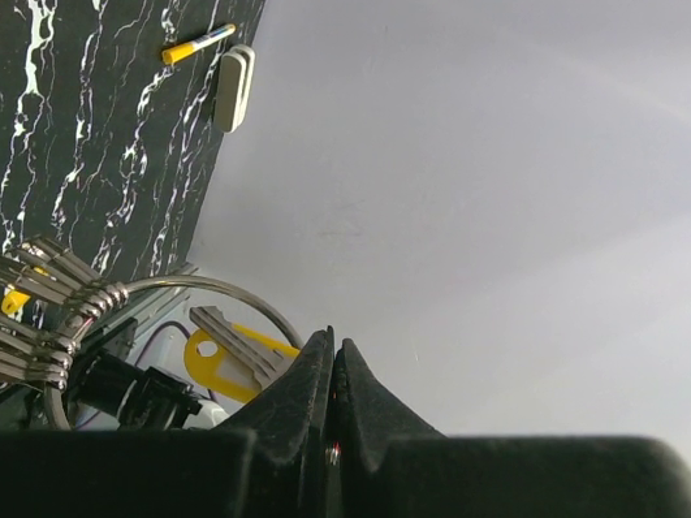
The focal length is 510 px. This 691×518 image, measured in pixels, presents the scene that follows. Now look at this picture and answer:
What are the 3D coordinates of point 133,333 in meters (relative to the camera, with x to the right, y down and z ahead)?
(-0.291, 0.103, 0.688)

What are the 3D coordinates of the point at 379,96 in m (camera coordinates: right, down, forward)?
(0.046, -0.220, 0.703)

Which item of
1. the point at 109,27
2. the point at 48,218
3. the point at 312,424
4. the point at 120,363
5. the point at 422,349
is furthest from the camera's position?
the point at 422,349

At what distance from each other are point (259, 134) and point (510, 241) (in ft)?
1.292

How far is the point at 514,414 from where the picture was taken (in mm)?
830

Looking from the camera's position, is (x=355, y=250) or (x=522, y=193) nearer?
(x=522, y=193)

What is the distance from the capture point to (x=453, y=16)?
66.1cm

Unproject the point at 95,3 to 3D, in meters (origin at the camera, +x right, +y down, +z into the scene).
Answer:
(-0.173, -0.177, 0.352)

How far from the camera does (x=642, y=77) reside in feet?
2.122

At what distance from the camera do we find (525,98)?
0.675m

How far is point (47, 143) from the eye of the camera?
1.193ft

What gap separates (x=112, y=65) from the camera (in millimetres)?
400

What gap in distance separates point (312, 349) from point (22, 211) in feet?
1.110

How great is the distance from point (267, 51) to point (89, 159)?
362 mm

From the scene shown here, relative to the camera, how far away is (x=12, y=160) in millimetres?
335

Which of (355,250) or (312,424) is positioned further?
(355,250)

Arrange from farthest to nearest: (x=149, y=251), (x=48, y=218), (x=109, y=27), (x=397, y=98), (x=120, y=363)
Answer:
1. (x=397, y=98)
2. (x=149, y=251)
3. (x=120, y=363)
4. (x=48, y=218)
5. (x=109, y=27)

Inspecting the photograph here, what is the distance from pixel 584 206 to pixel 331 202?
354 mm

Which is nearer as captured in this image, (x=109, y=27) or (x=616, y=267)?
(x=109, y=27)

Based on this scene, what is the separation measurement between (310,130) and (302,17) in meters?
0.147

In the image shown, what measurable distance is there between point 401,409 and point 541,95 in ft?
2.219

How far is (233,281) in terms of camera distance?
83.6cm

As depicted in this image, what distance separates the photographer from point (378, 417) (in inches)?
3.28
